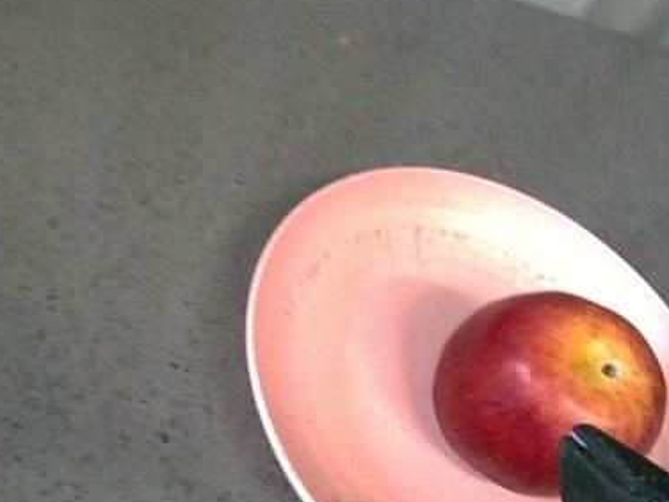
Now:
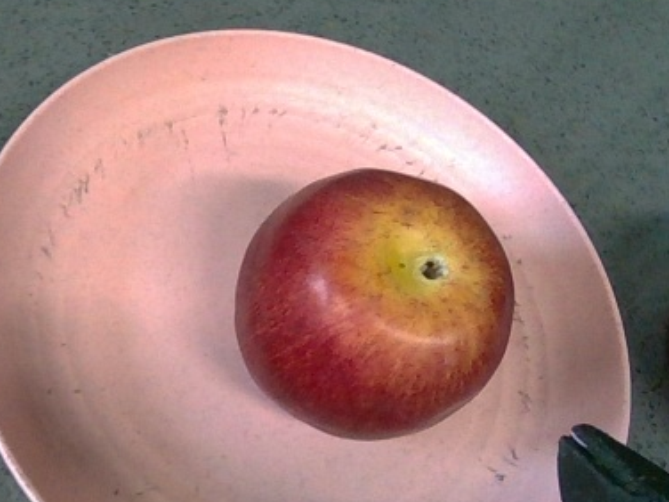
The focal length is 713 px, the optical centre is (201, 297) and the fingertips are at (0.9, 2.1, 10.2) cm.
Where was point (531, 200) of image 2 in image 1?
[662, 337]
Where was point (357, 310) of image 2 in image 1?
[556, 389]
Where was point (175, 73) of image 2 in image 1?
[387, 195]
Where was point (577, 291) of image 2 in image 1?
out of view
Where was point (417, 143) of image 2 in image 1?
[569, 277]
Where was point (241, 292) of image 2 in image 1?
[445, 366]
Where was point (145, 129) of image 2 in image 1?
[360, 233]
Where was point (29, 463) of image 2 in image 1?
[288, 461]
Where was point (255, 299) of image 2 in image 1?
[465, 372]
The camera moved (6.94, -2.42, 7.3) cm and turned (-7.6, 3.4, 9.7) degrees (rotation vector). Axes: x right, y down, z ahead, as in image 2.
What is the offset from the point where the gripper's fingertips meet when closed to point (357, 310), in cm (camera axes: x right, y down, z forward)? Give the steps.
Match in image 1: (556, 389)
Lens distortion: small
Without the rotation = (556, 389) rotated by (7.6, -3.4, -9.7) degrees = (506, 237)
Shift in x = 506 - 357 = 149 px
Pixels from centre = 506 - 201 = 305 px
Depth = (focal length · move right - pixels from centre · move ahead) / shift = (713 · 6.94 - 305 · 7.3) / 149 = (4948.22 - 2226.5) / 149 = 2721.72 / 149 = 18.3 cm
Right of the camera = (x - centre x) · depth / focal length = (357 - 201) · 18.3 / 713 = 4.0 cm
Down from the camera = (y - centre y) · depth / focal length = (310 - 297) · 18.3 / 713 = 0.3 cm
From the fingertips = (right, down, depth) - fingertips = (4.0, 0.3, 18.3) - (0.9, 2.1, 10.2) = (3.1, -1.8, 8.1) cm
Would the fingertips close on that exact spot? no
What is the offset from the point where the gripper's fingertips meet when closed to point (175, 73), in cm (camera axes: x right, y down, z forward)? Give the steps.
Match in image 1: (387, 195)
Lens distortion: small
Without the rotation = (387, 195) rotated by (7.6, -3.4, -9.7) degrees = (319, 71)
Shift in x = 319 - 175 = 144 px
Pixels from centre = 319 - 201 = 118 px
Depth = (focal length · move right - pixels from centre · move ahead) / shift = (713 · 6.94 - 118 · 7.3) / 144 = (4948.22 - 861.4) / 144 = 4086.82 / 144 = 28.4 cm
Right of the camera = (x - centre x) · depth / focal length = (175 - 201) · 28.4 / 713 = -1.0 cm
Down from the camera = (y - centre y) · depth / focal length = (73 - 297) · 28.4 / 713 = -8.9 cm
From the fingertips = (right, down, depth) - fingertips = (-1.0, -8.9, 28.4) - (0.9, 2.1, 10.2) = (-1.9, -11.0, 18.2) cm
Would the fingertips close on that exact spot? no
